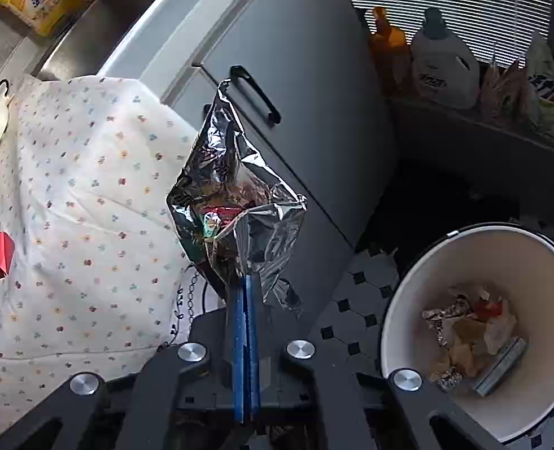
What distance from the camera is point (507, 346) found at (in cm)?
43.1

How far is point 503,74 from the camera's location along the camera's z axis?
56.3 centimetres

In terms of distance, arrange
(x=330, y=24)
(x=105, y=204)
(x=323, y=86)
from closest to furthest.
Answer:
(x=105, y=204) → (x=330, y=24) → (x=323, y=86)

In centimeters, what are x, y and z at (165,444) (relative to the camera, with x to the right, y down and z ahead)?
(-1.9, 4.1, 5.2)

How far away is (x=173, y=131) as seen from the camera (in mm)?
330

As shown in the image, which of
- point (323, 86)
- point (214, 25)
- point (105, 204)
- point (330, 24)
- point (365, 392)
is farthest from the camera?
point (323, 86)

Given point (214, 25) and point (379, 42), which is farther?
point (379, 42)

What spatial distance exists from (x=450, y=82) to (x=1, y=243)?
811 mm

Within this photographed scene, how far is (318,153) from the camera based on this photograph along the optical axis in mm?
635

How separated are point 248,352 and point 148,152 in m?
0.28

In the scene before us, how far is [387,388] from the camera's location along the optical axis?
7.3 centimetres

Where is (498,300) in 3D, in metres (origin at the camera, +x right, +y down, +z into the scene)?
(0.362, 0.128, 0.472)

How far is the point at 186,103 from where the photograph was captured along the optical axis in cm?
36.5

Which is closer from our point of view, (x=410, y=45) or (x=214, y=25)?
(x=214, y=25)

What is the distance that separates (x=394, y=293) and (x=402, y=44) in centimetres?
58.1

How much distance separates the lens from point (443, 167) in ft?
3.18

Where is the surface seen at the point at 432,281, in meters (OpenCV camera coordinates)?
(0.202, 0.075, 0.414)

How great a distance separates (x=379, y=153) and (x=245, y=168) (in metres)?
0.83

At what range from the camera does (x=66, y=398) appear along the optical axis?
0.06m

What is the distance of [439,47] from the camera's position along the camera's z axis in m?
0.59

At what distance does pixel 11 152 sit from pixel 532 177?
1.12 metres

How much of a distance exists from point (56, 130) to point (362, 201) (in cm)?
76.8

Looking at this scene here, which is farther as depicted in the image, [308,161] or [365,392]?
[308,161]
